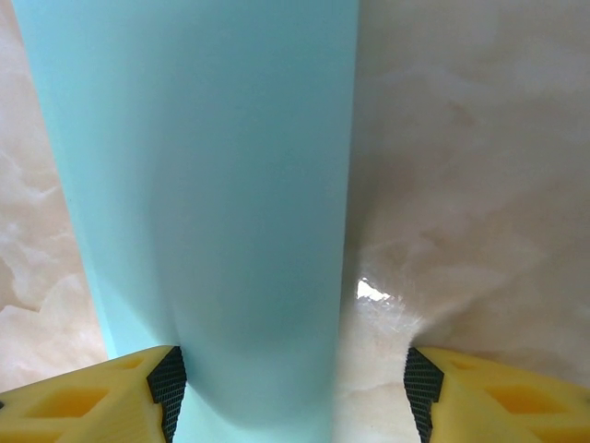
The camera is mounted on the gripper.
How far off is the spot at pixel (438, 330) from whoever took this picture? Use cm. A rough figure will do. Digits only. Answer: 9
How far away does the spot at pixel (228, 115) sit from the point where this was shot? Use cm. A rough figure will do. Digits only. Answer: 8
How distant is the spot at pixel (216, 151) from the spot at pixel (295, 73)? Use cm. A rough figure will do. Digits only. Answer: 3
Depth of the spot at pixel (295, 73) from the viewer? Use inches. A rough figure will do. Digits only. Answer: 3
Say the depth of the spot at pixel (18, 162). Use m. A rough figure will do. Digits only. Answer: 0.11
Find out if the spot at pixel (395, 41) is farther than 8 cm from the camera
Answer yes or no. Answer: No.
